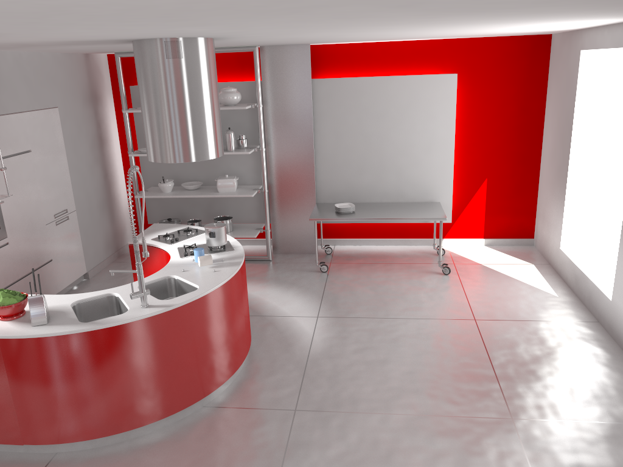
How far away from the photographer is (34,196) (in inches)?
217

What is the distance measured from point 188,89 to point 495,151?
4.15 metres

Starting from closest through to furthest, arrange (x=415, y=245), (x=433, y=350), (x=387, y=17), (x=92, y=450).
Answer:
(x=387, y=17) < (x=92, y=450) < (x=433, y=350) < (x=415, y=245)

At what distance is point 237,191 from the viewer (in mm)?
6575

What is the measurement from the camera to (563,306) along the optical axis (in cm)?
530

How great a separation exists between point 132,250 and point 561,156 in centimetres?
463

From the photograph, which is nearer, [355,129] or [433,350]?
[433,350]

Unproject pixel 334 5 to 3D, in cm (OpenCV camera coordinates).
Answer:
(10, -97, 230)

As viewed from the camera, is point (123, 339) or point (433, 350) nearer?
point (123, 339)

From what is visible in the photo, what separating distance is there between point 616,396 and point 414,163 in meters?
3.54

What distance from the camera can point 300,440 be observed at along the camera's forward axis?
356cm

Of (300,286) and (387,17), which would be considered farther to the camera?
(300,286)

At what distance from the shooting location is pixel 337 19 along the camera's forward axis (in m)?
3.04

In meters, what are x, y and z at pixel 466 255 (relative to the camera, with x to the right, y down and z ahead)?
(1.95, 0.28, 6.78)

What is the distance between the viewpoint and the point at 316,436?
3.60 meters

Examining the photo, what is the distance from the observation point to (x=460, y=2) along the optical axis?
2388 millimetres

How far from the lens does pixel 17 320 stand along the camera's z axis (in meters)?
3.45

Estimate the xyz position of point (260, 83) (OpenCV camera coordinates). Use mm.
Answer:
(-594, -1739, 6231)

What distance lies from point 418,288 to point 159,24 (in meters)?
3.96

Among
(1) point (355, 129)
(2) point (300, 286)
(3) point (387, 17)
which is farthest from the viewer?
(1) point (355, 129)

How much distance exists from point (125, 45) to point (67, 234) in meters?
2.34

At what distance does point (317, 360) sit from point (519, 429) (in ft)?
5.39

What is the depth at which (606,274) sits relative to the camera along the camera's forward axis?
527 centimetres
